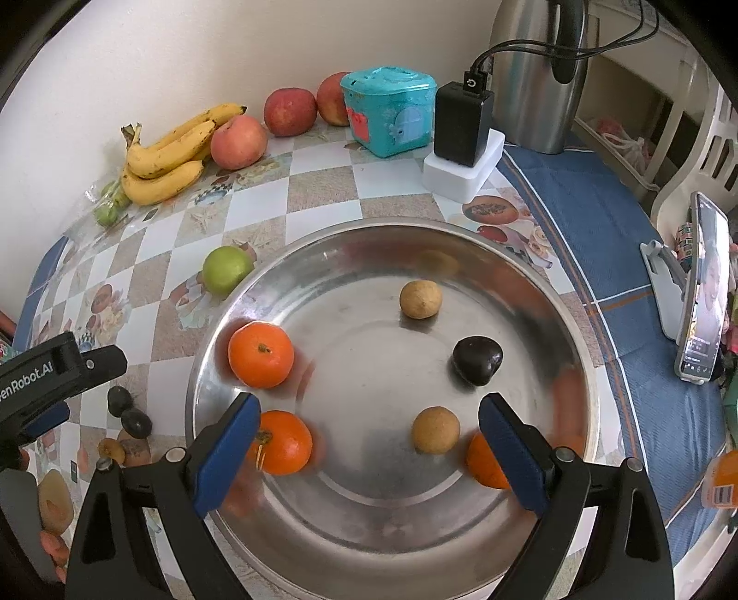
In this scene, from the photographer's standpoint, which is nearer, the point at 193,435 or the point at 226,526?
the point at 226,526

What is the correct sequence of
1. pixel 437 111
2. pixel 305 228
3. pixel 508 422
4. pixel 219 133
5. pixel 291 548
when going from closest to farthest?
pixel 508 422 < pixel 291 548 < pixel 437 111 < pixel 305 228 < pixel 219 133

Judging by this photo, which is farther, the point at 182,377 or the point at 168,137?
the point at 168,137

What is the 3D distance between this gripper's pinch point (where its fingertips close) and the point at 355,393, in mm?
36

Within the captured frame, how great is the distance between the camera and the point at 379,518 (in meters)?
0.129

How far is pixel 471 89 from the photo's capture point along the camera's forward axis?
0.479 ft

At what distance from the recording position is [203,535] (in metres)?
0.039

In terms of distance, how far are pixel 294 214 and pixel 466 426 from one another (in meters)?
0.214

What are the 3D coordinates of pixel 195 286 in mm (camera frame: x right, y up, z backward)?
(-149, 27, -213)

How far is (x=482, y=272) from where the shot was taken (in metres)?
0.168

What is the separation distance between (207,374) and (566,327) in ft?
0.692

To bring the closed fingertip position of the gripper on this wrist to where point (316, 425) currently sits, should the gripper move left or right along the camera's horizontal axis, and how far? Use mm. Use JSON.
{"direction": "left", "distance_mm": 31}

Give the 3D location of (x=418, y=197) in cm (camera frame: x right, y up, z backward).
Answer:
(4.5, 10.5, -23.0)

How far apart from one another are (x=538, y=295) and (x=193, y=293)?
25.9cm

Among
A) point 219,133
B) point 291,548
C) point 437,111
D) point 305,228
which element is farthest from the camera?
point 219,133

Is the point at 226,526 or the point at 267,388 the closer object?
the point at 226,526

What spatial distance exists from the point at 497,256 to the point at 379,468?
5.63 inches

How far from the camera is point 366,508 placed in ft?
0.435

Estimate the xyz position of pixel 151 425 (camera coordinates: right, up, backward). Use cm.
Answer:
(-16.9, -8.5, -16.2)

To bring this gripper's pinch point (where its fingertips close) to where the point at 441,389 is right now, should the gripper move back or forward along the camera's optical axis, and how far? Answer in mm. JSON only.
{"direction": "forward", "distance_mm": 30}

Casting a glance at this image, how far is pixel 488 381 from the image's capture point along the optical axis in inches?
5.63

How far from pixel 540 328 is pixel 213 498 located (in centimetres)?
17.9

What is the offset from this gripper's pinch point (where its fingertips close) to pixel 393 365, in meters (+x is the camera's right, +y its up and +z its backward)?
(0.015, 0.008, -0.040)

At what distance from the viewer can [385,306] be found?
18.5 centimetres

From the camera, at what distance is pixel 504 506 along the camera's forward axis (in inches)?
4.70

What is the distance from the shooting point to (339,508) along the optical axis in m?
0.134

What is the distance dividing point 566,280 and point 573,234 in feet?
0.198
